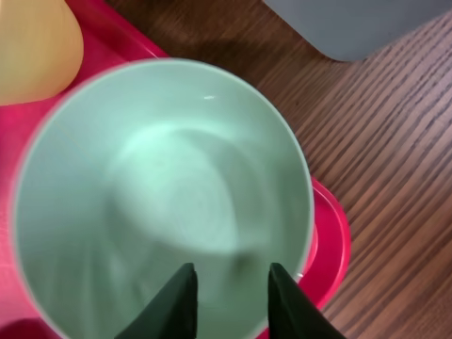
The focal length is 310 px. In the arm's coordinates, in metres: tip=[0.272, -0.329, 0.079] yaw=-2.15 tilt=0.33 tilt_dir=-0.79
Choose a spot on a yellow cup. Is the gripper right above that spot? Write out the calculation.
Yellow cup: at (9, 43)
Spot straight below the gripper: (223, 216)
Error right in the picture ~ -0.063 m
Error up in the picture ~ 0.070 m
Picture right, in the arm's axes = (cos(yaw), sin(yaw)) = (cos(-2.15), sin(-2.15)) = (-0.547, -0.837)
Picture up, in the arm's axes = (-sin(yaw), cos(yaw)) = (0.837, -0.547)
Move = error right * picture right + error up * picture up = -0.063 * (-0.547, -0.837) + 0.070 * (0.837, -0.547) = (0.093, 0.014) m
Goal = tip + move = (0.272, -0.329) + (0.093, 0.014) = (0.365, -0.315) m
Distance to move = sqrt(0.093**2 + 0.014**2) = 0.094 m
Lined up (within 0.02 m)? 0.094 >= 0.02, so no
